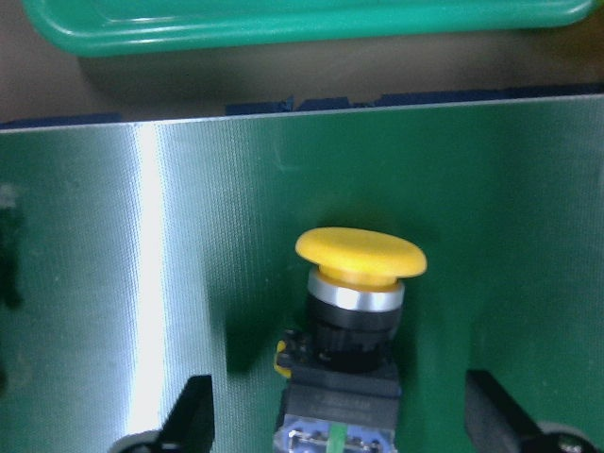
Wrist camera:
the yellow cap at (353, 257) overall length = 41 millimetres
